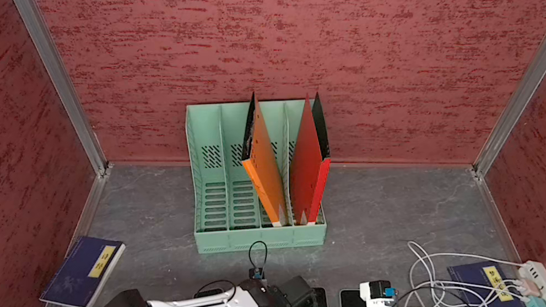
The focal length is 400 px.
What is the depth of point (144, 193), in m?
1.161
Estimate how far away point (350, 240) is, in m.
1.063
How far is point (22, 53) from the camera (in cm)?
89.0
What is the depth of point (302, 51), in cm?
97.9
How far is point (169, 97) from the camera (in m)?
1.085
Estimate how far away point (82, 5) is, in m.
0.893
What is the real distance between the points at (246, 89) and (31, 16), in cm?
50.9
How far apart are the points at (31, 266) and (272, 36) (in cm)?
78.0
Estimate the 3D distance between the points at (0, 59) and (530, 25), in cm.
117.2
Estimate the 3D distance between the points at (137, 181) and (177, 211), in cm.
18.0
